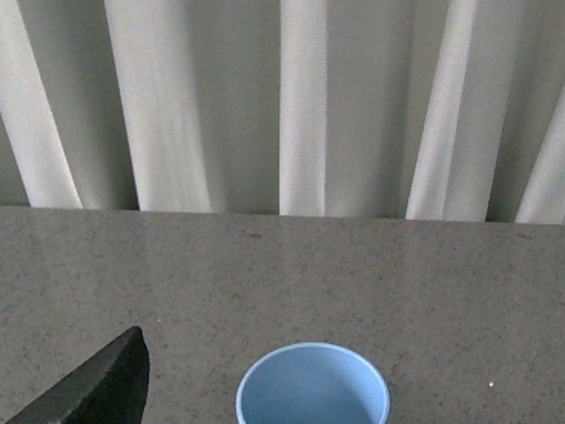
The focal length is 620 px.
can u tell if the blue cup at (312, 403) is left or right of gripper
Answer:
Left
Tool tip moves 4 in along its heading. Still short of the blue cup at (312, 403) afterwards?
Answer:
Yes
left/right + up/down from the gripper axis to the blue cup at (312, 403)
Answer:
1.0 in to the left / 8.4 in down
